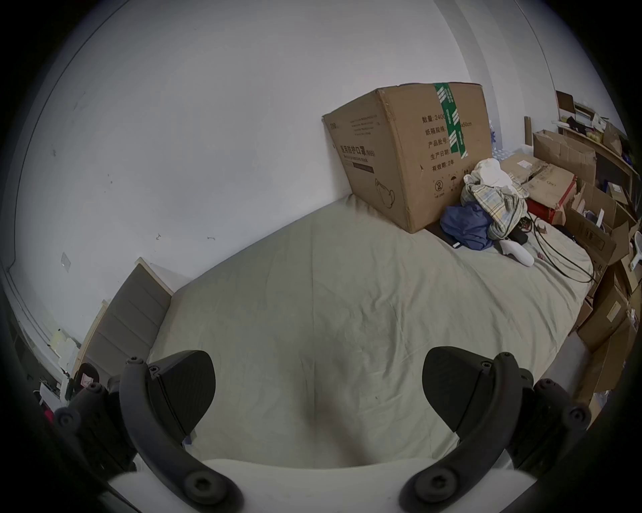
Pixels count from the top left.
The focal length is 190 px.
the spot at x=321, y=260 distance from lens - 727 millimeters
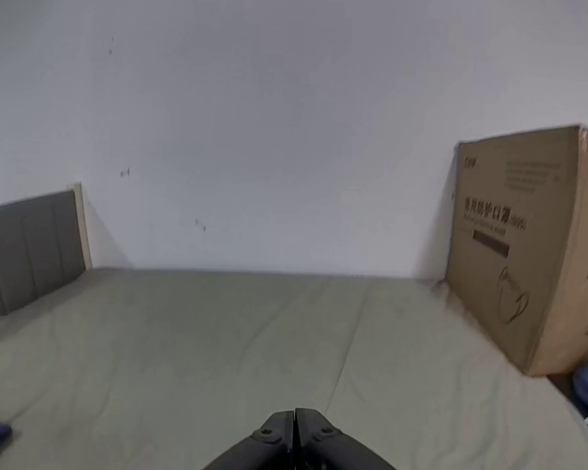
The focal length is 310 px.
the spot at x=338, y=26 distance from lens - 932 millimeters
